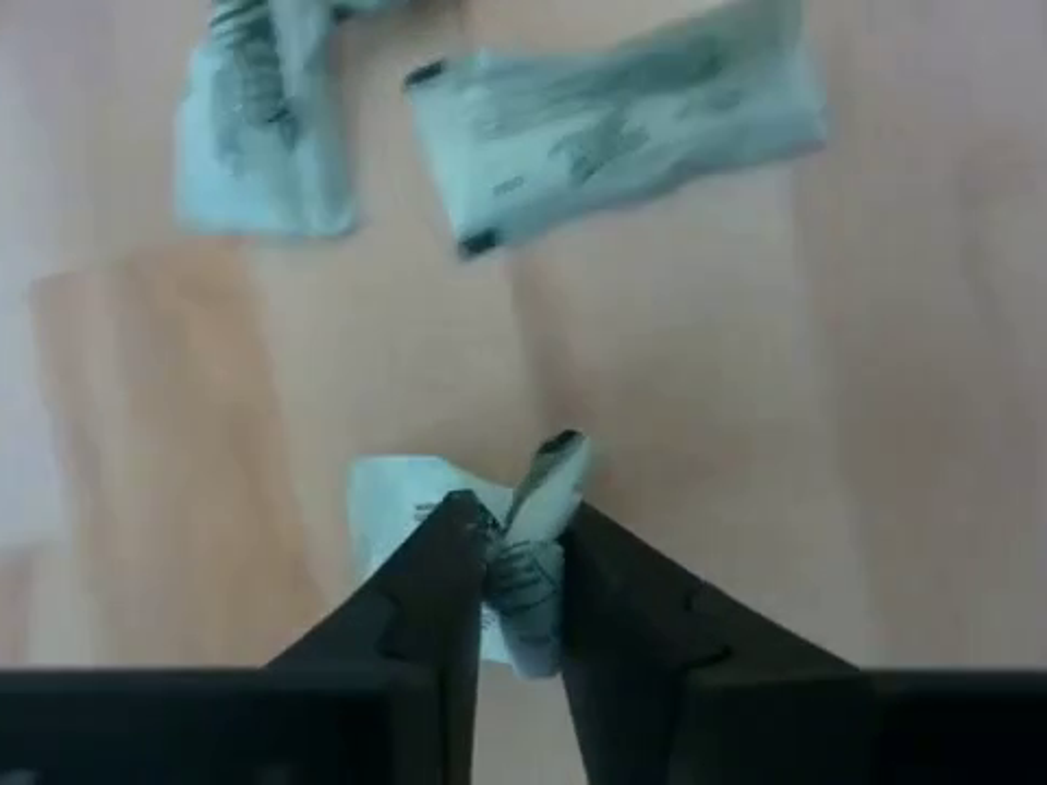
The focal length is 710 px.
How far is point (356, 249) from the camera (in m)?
0.122
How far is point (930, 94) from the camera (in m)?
0.110
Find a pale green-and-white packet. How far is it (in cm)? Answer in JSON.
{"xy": [570, 134], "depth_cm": 11.3}
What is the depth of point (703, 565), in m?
0.117
